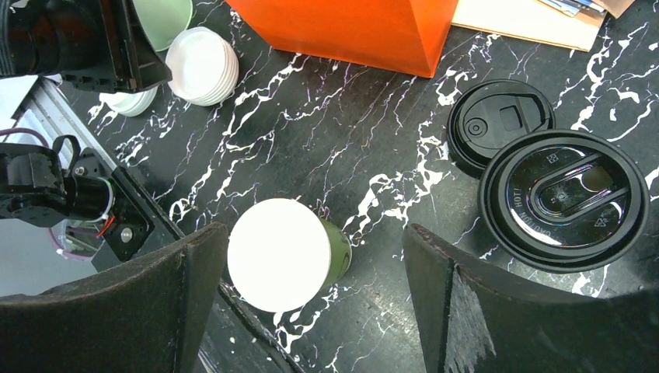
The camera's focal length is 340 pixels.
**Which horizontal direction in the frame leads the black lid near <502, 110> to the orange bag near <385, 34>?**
left

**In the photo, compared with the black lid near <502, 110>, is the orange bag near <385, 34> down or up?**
up

